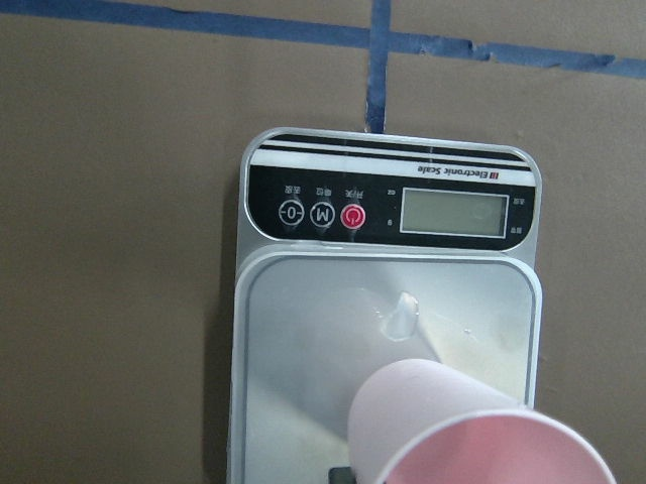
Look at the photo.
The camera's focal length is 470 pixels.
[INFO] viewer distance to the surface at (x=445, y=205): 23 centimeters
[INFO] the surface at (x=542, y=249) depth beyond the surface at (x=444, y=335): 4 centimeters
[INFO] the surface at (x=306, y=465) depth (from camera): 22 centimeters
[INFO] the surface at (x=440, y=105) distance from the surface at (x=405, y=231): 7 centimeters
